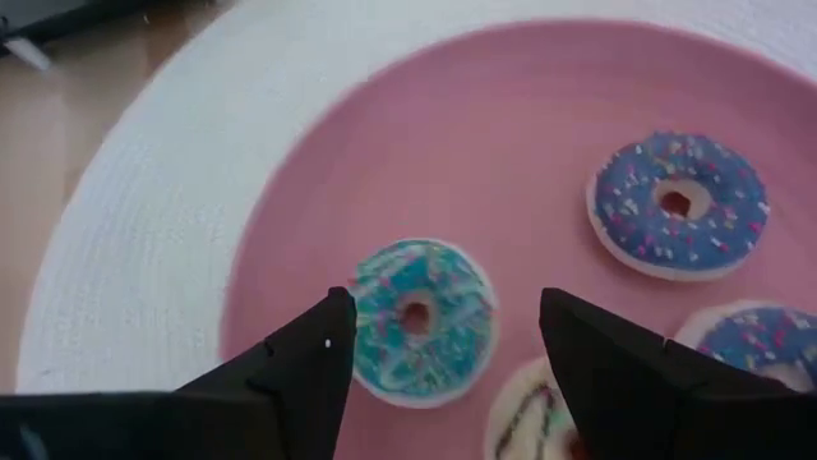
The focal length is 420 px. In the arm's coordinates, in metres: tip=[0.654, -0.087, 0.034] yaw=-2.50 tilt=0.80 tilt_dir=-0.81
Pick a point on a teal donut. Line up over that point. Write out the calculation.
Teal donut: pixel (418, 317)
Going straight down, the gripper lands at: (450, 310)
Error right in the picture ≈ -0.010 m
Error up in the picture ≈ -0.001 m
Picture right, in the arm's axes = (cos(yaw), sin(yaw)) = (cos(-2.50), sin(-2.50)) = (-0.801, -0.598)
Picture up, in the arm's axes = (-sin(yaw), cos(yaw)) = (0.598, -0.801)
Move = error right × picture right + error up × picture up = -0.010 × (-0.801, -0.598) + (-0.001) × (0.598, -0.801) = (0.007, 0.007) m
Target = tip + move = (0.654, -0.087) + (0.007, 0.007) = (0.661, -0.080) m
Length of the move = √(0.007² + 0.007²) = 0.010 m
Already lined up (within 0.02 m)? 0.010 < 0.02, so yes
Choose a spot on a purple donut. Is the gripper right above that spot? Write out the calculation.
Purple donut: pixel (679, 206)
Going straight down, the gripper lands at: (450, 310)
Error right in the picture ≈ 0.067 m
Error up in the picture ≈ 0.030 m
Picture right, in the arm's axes = (cos(yaw), sin(yaw)) = (cos(-2.50), sin(-2.50)) = (-0.801, -0.598)
Picture up, in the arm's axes = (-sin(yaw), cos(yaw)) = (0.598, -0.801)
Move = error right × picture right + error up × picture up = 0.067 × (-0.801, -0.598) + 0.030 × (0.598, -0.801) = (-0.036, -0.064) m
Target = tip + move = (0.654, -0.087) + (-0.036, -0.064) = (0.618, -0.151) m
Length of the move = √((-0.036)² + (-0.064)²) = 0.073 m
Lined up (within 0.02 m)? 0.073 ≥ 0.02, so no
